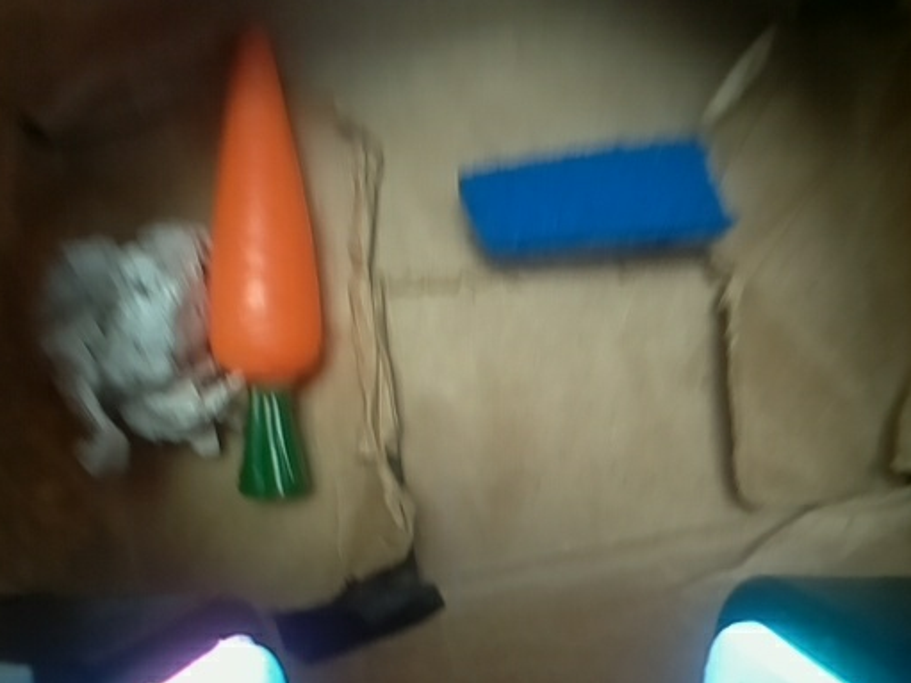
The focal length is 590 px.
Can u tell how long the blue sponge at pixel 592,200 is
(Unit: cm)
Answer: approximately 6.8 centimetres
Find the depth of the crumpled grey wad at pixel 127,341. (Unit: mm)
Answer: approximately 137 millimetres
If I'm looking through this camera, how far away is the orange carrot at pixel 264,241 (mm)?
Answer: approximately 150 millimetres
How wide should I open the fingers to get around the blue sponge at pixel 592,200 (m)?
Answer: approximately 0.028 metres
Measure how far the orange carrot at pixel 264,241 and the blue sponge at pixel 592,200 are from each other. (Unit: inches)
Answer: approximately 3.4 inches
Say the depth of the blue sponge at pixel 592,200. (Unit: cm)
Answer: approximately 15.6 centimetres
